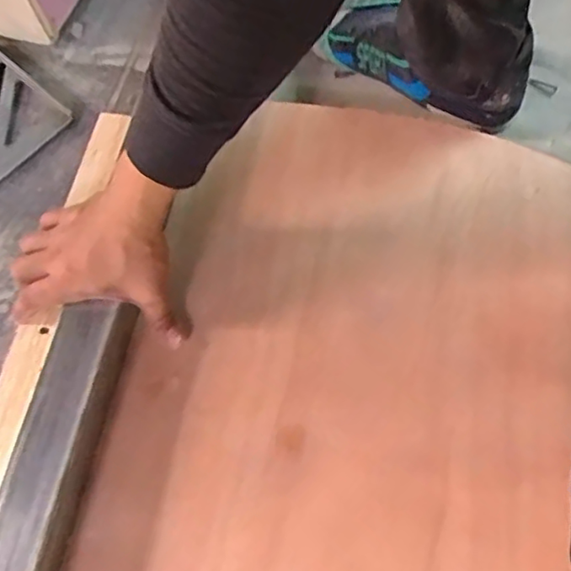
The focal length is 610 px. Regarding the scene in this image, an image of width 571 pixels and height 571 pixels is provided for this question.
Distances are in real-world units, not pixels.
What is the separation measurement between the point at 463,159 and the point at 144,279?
329 millimetres

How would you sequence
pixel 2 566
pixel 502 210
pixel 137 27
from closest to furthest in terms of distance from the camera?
pixel 2 566
pixel 502 210
pixel 137 27

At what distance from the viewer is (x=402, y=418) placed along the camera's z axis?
48.9 cm

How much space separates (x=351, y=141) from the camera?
0.607 m

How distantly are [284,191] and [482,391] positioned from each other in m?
0.260

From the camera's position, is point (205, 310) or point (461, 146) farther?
point (461, 146)

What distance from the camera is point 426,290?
1.737 feet

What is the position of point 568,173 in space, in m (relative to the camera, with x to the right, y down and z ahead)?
(0.270, -0.106, 0.578)

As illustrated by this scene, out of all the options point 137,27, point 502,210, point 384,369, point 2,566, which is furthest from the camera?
point 137,27

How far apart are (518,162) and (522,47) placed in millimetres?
103

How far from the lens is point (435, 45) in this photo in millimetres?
548

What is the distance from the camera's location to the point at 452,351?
0.509 metres

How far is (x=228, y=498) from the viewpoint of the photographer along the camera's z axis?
0.467 metres

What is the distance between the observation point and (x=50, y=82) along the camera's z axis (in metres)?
0.689

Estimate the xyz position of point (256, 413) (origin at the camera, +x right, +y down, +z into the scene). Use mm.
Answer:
(-24, 105, 496)

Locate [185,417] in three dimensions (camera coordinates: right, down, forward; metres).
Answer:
(-0.082, 0.108, 0.497)

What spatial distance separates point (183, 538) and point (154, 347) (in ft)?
0.520

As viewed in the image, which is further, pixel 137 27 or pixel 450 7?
pixel 137 27

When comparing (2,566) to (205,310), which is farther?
(205,310)

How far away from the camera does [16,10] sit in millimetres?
733

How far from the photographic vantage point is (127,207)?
1.538 feet

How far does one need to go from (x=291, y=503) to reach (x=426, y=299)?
0.674 feet

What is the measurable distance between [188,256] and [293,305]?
0.352 ft
